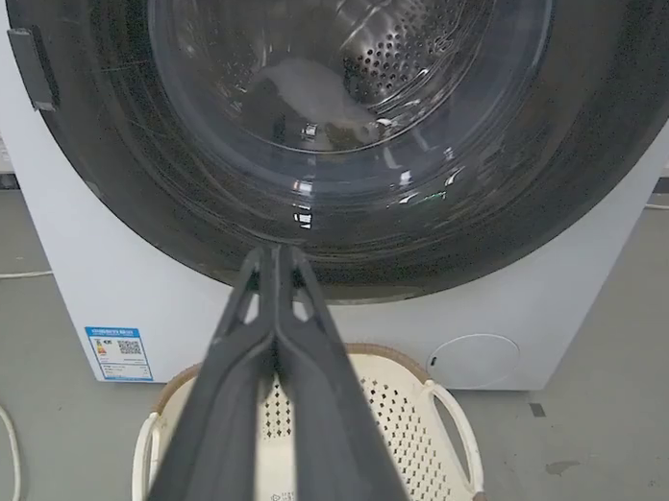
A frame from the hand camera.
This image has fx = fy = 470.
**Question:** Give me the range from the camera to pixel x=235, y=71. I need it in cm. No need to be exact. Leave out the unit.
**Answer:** 40

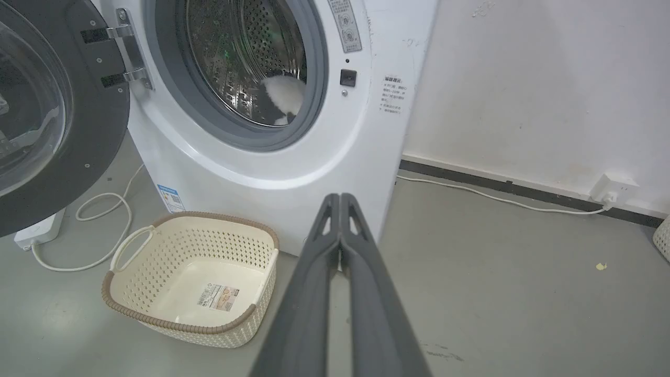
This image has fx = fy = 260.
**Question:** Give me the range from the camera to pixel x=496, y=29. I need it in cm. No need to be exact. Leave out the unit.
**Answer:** 66

